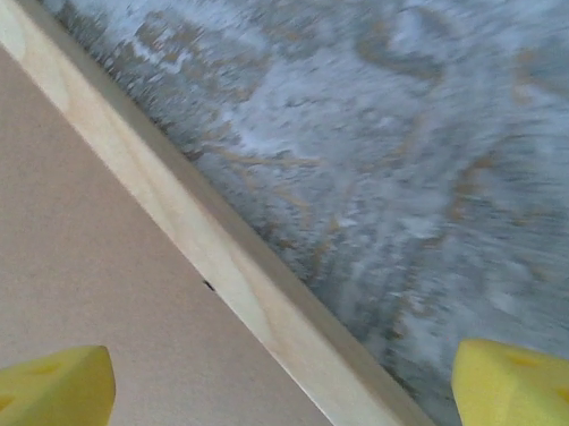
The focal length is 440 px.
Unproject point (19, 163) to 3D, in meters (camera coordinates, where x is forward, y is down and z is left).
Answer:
(0.164, -0.019, 0.100)

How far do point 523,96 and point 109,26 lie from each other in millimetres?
131

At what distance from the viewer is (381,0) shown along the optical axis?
0.115m

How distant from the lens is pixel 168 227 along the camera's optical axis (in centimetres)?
13.1

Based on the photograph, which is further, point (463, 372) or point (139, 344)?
point (139, 344)

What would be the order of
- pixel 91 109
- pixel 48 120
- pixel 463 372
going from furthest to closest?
pixel 48 120, pixel 91 109, pixel 463 372

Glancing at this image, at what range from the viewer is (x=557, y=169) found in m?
0.105

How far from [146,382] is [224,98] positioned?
0.097 metres

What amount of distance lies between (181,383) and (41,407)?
0.258ft

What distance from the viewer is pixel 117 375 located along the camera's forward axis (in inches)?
6.04

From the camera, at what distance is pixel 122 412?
15.4 centimetres

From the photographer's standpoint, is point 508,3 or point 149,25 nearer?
point 508,3

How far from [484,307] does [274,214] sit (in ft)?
0.202

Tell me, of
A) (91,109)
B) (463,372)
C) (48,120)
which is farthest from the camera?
(48,120)

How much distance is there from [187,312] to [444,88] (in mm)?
100

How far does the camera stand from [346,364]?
11.5 centimetres

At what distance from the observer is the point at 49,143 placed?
0.158 m

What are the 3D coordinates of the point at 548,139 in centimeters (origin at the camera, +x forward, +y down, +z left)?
(10.5, -1.7, -6.3)

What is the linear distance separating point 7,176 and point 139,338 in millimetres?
83

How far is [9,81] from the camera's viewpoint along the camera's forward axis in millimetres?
163

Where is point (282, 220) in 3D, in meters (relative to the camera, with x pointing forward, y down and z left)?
(0.132, 0.002, 0.001)

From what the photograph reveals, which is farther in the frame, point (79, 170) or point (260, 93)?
point (79, 170)

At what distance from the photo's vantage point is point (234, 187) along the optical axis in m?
0.137
